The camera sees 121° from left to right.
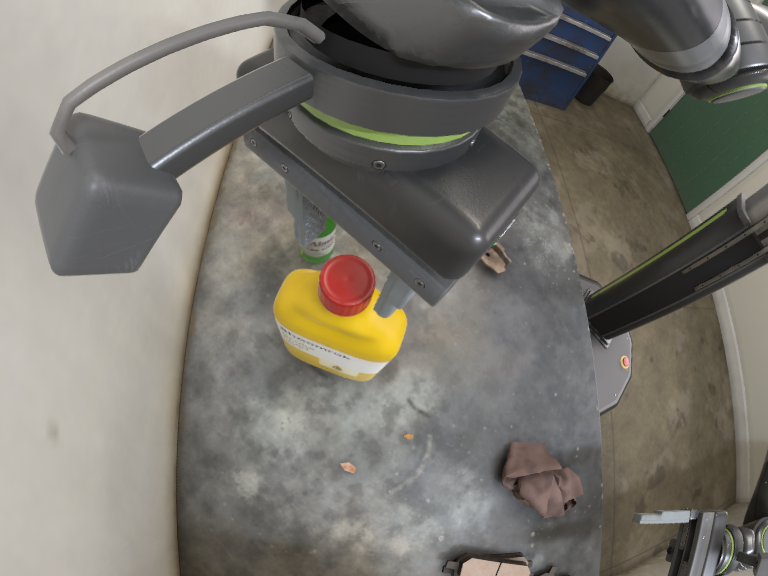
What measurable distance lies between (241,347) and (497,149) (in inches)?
15.90

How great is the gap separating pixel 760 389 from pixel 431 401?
2290 millimetres

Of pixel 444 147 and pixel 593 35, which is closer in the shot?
pixel 444 147

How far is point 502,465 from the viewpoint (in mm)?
427

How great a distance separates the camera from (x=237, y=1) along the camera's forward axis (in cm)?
39.4

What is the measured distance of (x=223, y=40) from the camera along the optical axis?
0.391 metres

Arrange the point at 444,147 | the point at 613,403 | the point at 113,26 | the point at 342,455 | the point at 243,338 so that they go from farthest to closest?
the point at 613,403, the point at 243,338, the point at 342,455, the point at 113,26, the point at 444,147

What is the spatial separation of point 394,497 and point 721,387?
224.7 cm

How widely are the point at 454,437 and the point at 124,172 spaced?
45.8cm

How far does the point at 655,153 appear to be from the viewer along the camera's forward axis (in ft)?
6.864

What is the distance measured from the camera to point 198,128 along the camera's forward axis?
6.0 cm

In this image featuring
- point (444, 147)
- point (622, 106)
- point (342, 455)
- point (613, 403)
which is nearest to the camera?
point (444, 147)

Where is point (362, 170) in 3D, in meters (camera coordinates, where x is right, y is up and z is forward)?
(-0.006, 0.034, 0.103)

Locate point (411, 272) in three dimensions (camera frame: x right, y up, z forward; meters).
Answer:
(0.010, 0.005, 0.128)

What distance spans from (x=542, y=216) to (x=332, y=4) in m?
0.610

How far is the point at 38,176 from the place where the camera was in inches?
5.32

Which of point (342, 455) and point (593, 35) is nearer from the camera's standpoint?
point (342, 455)

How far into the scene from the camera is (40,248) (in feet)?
0.481

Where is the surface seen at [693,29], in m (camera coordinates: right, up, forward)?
(0.123, 0.103, 0.080)

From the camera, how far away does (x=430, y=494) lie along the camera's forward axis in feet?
1.310

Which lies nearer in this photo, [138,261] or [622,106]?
[138,261]

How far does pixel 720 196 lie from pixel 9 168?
2.835 metres

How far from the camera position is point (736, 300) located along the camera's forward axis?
1.480 m
